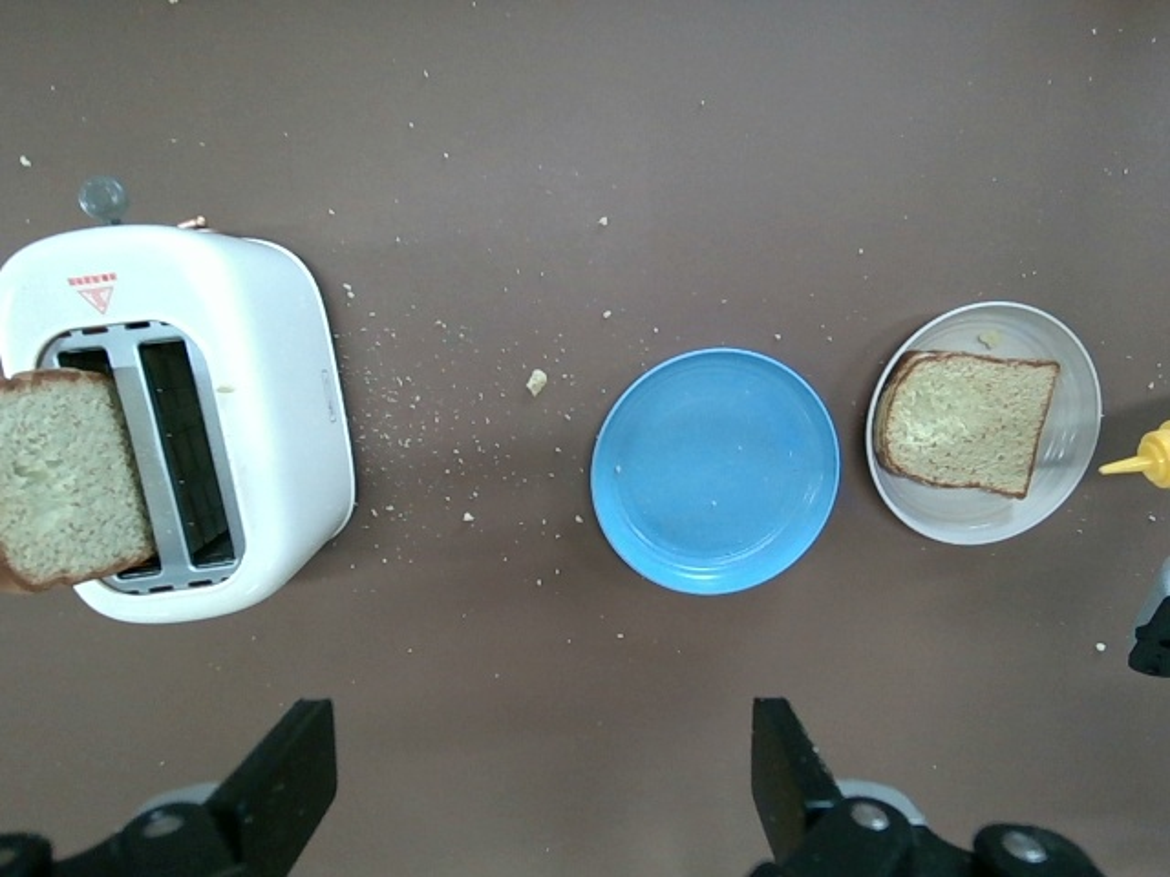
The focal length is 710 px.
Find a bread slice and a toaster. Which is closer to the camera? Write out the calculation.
Bread slice: pixel (960, 415), depth: about 56.3 cm
Toaster: pixel (205, 324), depth: about 37.3 cm
Comparison: 37.3 < 56.3
Closer to the camera: toaster
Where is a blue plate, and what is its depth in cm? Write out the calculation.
Pixel: (717, 455)
Opposite edges: (625, 561), (804, 383)
Size in pixels = sqrt((804 - 625)^2 + (561 - 383)^2) = 252 px
Real size: about 19.7 cm
Depth = focal length * real size / size in pixels = 710 * 19.7 / 252 = 55.5 cm
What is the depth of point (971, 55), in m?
0.533
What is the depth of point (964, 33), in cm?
52.9
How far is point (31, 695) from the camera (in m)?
0.569
